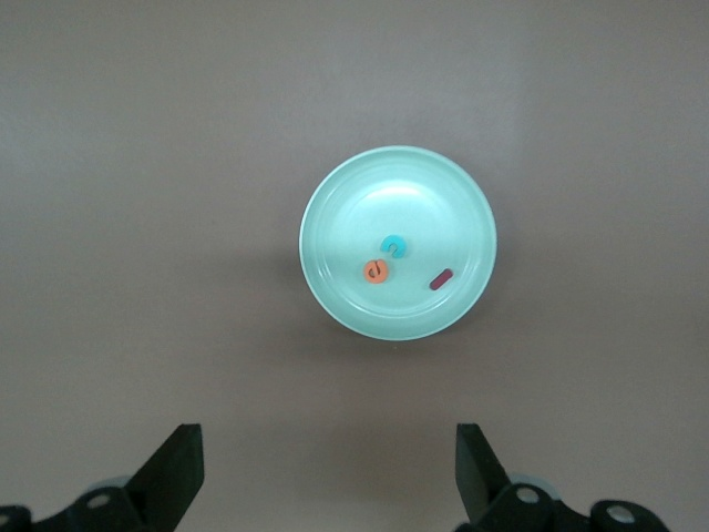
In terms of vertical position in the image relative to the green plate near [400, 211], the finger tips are further down.
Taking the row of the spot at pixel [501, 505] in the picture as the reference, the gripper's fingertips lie above it.
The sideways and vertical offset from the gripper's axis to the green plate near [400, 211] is 0.05 m right and 0.10 m up.
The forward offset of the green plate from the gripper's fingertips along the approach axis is 0.29 m.
